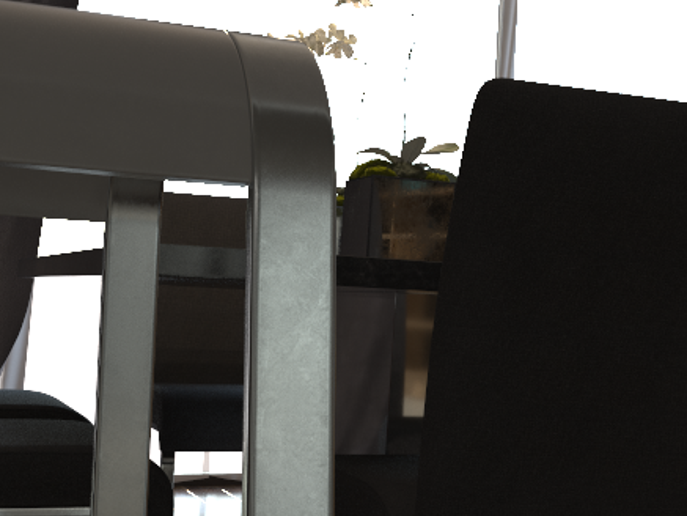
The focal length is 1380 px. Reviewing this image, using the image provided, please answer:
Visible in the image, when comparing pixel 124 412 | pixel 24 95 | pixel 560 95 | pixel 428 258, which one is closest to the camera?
pixel 24 95

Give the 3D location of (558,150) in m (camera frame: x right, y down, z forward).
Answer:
(0.25, -0.12, 1.59)

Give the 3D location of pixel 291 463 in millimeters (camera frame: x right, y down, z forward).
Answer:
(-16, 69, 484)

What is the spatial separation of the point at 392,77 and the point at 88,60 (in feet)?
17.1

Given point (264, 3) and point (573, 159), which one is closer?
point (573, 159)

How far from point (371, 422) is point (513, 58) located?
12.7 ft

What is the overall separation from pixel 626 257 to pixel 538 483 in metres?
0.28

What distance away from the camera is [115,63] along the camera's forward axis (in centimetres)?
49

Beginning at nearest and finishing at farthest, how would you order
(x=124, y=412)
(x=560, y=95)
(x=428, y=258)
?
(x=124, y=412) < (x=560, y=95) < (x=428, y=258)

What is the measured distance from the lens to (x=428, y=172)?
2.35 meters

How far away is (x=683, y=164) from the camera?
1.64 meters

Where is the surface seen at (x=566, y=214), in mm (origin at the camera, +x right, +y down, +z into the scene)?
(260, -49, 1607)

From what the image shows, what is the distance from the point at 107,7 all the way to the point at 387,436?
3.40m

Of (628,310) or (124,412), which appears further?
(628,310)

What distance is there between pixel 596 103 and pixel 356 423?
95 centimetres

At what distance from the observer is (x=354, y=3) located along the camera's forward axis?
2.34m

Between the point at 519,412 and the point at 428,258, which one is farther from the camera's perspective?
the point at 428,258

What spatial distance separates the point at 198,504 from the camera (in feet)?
16.2

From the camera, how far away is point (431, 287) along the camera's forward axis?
188 cm

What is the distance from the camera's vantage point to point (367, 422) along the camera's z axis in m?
2.33

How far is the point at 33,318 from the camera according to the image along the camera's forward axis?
516cm

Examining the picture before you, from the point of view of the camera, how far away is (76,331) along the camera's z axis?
522 cm

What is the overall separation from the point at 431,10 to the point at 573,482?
433 centimetres
